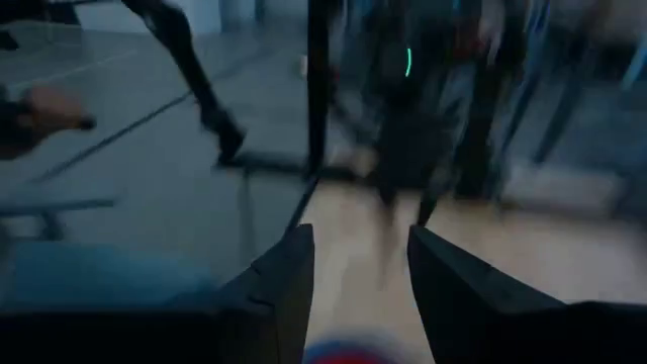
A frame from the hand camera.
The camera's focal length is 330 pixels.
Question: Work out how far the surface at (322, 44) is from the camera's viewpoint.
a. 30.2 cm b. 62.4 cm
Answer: b

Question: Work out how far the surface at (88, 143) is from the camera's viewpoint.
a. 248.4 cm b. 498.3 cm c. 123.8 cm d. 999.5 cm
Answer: a

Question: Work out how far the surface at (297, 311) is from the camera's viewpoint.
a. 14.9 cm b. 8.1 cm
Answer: b

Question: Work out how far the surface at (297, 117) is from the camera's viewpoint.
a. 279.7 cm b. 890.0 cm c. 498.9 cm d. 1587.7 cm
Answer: a

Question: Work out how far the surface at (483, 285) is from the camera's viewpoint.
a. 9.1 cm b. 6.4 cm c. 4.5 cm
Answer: b

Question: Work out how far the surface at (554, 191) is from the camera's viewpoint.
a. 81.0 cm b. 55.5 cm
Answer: a

